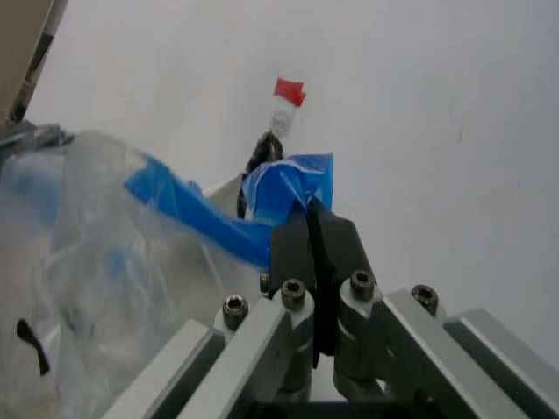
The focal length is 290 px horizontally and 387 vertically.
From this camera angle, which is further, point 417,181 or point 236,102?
point 236,102

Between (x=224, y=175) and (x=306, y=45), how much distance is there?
0.724 feet

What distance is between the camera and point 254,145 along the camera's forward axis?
48.7 centimetres

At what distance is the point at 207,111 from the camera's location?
0.54 metres

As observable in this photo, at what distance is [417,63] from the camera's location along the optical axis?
0.41 meters

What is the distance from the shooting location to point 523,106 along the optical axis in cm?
35.2

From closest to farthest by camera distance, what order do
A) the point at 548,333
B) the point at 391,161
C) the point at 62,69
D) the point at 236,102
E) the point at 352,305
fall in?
1. the point at 352,305
2. the point at 548,333
3. the point at 391,161
4. the point at 236,102
5. the point at 62,69

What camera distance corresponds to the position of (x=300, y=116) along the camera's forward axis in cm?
46.6

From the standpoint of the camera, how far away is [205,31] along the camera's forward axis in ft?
1.92

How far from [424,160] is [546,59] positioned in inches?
6.53

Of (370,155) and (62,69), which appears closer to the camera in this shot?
(370,155)

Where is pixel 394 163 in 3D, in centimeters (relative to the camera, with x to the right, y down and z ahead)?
(15.9, -4.8, 39.6)

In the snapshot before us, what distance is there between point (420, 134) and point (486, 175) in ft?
0.28

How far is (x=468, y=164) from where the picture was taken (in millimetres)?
362

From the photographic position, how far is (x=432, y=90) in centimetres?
39.7

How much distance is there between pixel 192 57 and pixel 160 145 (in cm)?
15.4

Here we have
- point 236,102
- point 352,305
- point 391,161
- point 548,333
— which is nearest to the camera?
point 352,305

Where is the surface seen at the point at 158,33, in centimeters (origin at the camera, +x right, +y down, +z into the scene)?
(-27.8, -30.1, 64.3)

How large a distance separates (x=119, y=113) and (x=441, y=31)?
0.64 m

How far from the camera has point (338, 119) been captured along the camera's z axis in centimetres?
44.1

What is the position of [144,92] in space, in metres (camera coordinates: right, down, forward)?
(-0.300, -0.194, 0.622)

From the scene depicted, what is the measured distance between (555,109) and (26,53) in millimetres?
2503
